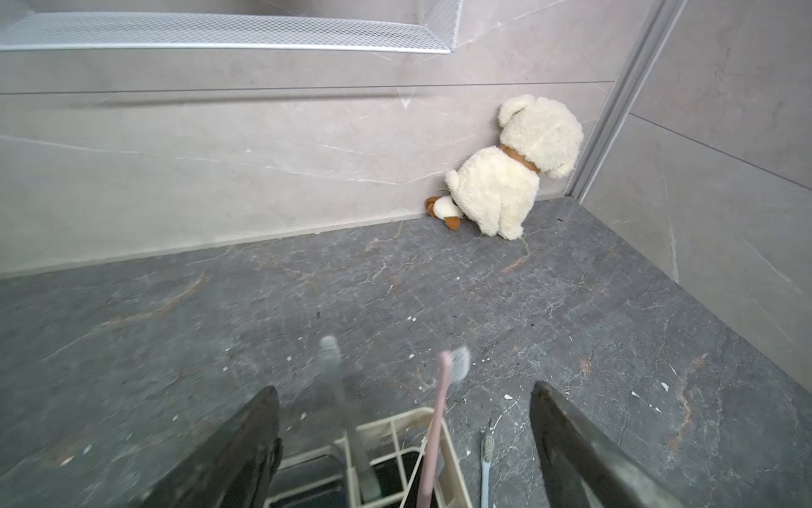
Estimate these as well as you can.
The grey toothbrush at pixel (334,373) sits 28.2 centimeters from the gripper's fingertips.
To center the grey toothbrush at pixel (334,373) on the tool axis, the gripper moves 8.7 centimeters to the left and 20.0 centimeters down.
